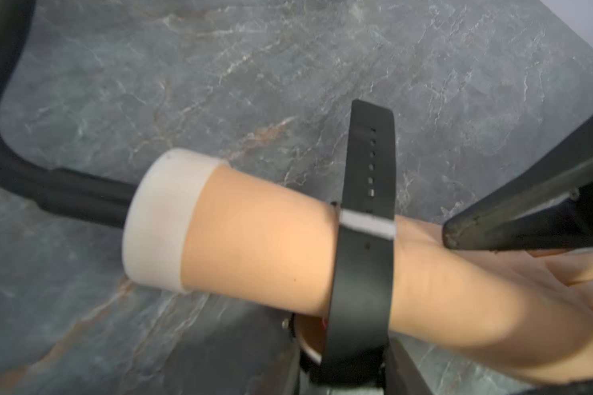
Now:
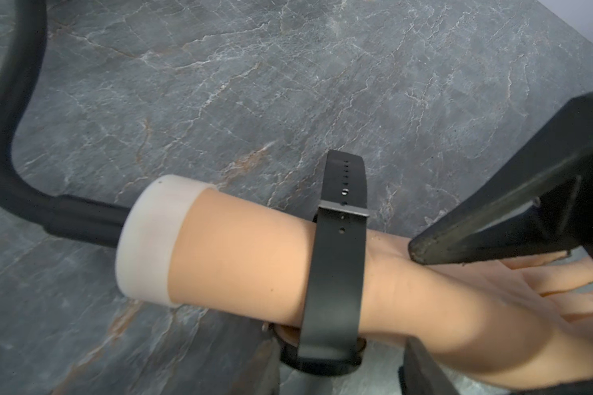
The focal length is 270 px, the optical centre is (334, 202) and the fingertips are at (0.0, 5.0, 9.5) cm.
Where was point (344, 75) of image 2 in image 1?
[365, 61]
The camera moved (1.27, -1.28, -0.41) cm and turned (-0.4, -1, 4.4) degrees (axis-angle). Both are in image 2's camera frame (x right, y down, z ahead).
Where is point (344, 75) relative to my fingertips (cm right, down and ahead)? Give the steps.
Same point in image 1: (365, 61)
Lens distortion: small
Corrected for the turn = (365, 61) rotated by (0.4, 1, -4.4) degrees = (359, 56)
Disparity in y = 56 - 75 = -19 px
Pixels from centre = 56 - 202 = -146 px
Depth = (focal length * move down - pixels from centre * move ahead) / disparity = (270 * (-1.28) - (-146) * (-0.41)) / (-19) = (-345.6 - 59.86) / (-19) = -405.46 / (-19) = 21.3 cm
Right of the camera ~ 0.7 cm
Down from the camera ~ -9.4 cm
Offset = (right, down, depth) - fingertips = (0.7, -9.4, 21.3) - (0.0, 5.0, 9.5) = (0.7, -14.4, 11.8) cm
Is that point where the fingertips would close? no
